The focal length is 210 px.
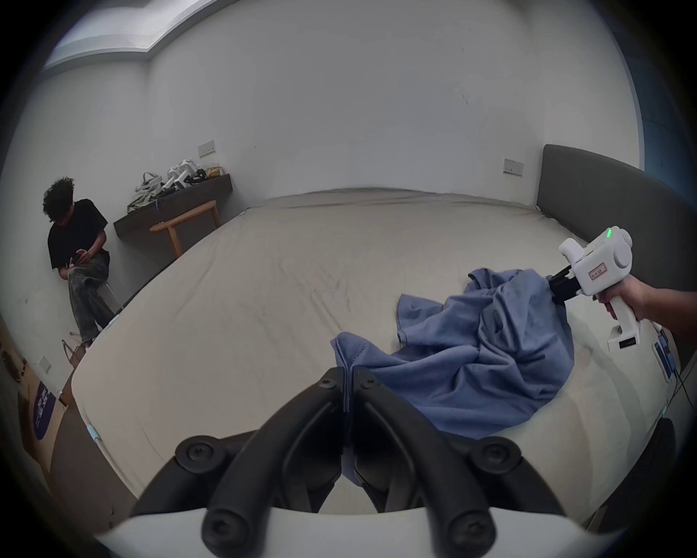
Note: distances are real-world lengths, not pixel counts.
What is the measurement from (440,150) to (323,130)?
72.5cm

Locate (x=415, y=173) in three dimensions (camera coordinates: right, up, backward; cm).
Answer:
(41.9, 66.6, -114.3)

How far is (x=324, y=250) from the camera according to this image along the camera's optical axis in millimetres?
576

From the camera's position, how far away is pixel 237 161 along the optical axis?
118.0 cm

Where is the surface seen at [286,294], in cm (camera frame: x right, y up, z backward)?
(-13.0, -3.1, -41.8)

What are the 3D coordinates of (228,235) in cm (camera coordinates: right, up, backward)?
(-51.6, 19.0, -77.5)

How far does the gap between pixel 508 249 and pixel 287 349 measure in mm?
689

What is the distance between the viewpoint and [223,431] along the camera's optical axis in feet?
0.613

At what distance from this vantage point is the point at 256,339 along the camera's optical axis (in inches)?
12.62

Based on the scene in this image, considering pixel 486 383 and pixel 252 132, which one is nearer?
pixel 486 383

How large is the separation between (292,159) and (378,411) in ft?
4.696

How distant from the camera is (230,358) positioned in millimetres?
286

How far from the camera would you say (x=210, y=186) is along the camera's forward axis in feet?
3.531

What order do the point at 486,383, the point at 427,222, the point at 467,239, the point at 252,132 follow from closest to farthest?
the point at 486,383 < the point at 467,239 < the point at 427,222 < the point at 252,132

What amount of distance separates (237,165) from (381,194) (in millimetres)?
1052

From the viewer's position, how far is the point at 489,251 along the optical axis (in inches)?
20.56

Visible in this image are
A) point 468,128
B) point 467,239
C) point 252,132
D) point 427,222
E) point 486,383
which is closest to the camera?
point 486,383

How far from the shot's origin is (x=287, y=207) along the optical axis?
1.033m

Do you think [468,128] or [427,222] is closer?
[427,222]

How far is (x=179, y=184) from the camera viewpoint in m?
0.896

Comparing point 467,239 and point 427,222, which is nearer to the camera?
point 467,239

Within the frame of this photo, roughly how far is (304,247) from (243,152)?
1.135m

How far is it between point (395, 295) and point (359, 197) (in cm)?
83.7
